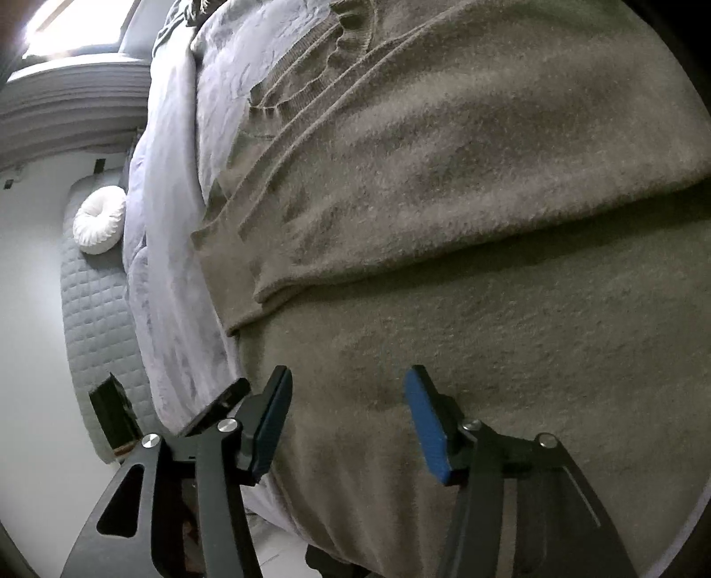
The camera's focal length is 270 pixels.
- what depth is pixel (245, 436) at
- Around 7.5 centimeters.
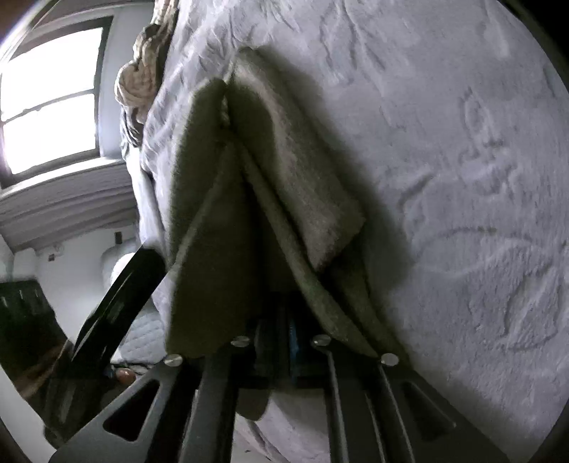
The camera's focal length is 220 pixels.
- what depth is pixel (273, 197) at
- Around 11.0 centimeters.
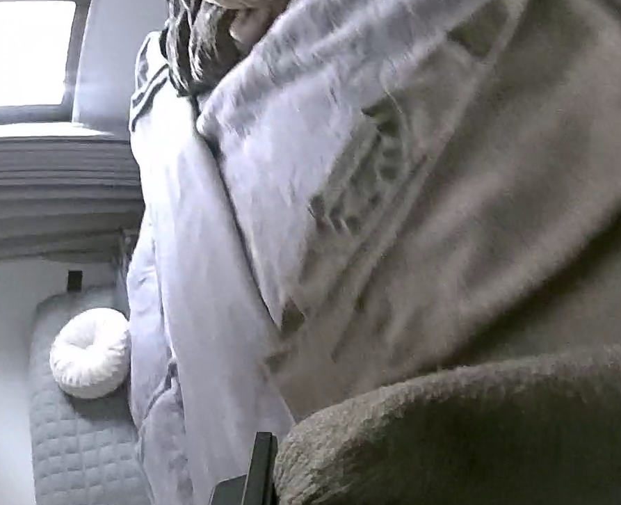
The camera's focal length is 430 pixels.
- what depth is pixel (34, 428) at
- Around 132.4 centimeters.
